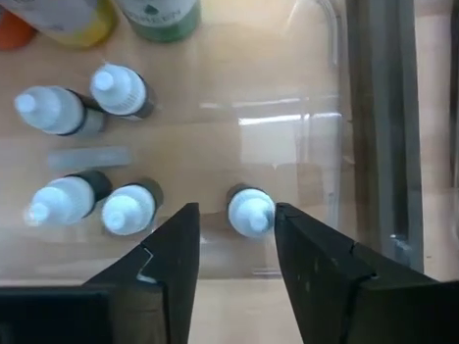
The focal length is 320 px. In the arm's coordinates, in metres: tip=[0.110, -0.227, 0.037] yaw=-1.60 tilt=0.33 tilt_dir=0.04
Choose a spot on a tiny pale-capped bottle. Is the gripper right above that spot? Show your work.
Tiny pale-capped bottle: pixel (249, 211)
Going straight down, the gripper lands at: (241, 215)
Offset right in the image ≈ 0.003 m
Offset up in the image ≈ 0.001 m
Image right, in the arm's axes = (cos(yaw), sin(yaw)) = (cos(-1.60), sin(-1.60)) = (-0.029, -1.000)
Image up, in the arm's axes = (-sin(yaw), cos(yaw)) = (1.000, -0.029)
Move = offset right × image right + offset up × image up = 0.003 × (-0.029, -1.000) + 0.001 × (1.000, -0.029) = (0.001, -0.003) m
Target = tip + move = (0.110, -0.227) + (0.001, -0.003) = (0.111, -0.230) m
Length of the move = √(0.001² + (-0.003)²) = 0.003 m
Lined up (within 0.02 m)? 0.003 < 0.02, so yes
